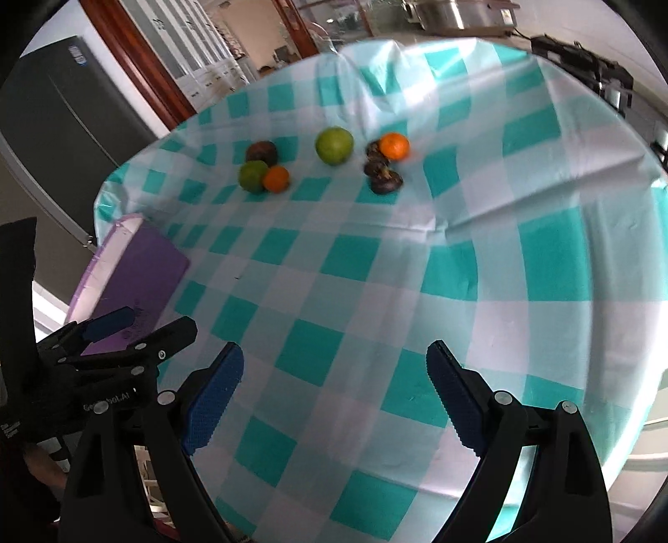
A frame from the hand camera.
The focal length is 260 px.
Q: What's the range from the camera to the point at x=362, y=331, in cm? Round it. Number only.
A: 23
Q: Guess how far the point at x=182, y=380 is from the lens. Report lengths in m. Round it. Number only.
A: 0.27
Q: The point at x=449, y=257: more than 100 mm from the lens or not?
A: Yep.
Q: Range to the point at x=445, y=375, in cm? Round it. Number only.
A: 9
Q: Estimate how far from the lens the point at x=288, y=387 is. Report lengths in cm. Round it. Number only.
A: 23
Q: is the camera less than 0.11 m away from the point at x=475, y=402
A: Yep.
